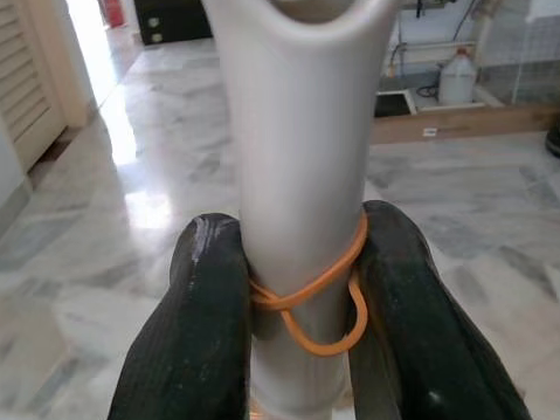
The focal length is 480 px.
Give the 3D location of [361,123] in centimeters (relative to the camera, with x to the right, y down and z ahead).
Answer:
(1.1, -1.2, 6.6)

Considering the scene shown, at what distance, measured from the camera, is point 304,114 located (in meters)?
0.062

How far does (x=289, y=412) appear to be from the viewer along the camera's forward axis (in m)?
0.104

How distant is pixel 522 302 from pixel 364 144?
3.907 ft

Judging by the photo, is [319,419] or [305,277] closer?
[305,277]

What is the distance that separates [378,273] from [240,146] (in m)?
0.028

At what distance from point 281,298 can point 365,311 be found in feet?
0.045

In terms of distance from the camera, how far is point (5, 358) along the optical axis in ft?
3.432

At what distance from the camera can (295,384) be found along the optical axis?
0.096 meters

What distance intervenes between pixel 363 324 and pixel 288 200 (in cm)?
2.2

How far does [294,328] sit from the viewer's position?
77mm

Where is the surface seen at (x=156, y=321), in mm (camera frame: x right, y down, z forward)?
(-17, 15, 65)

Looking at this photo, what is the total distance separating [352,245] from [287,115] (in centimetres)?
2.5

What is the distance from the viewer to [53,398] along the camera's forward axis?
3.135 feet

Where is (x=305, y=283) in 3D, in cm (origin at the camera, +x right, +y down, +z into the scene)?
(0.4, 1.2, 7.6)

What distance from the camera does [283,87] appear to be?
6.1cm

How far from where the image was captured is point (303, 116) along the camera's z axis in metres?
0.063

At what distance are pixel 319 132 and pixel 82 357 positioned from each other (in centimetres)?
112.3

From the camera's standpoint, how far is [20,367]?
3.355 ft
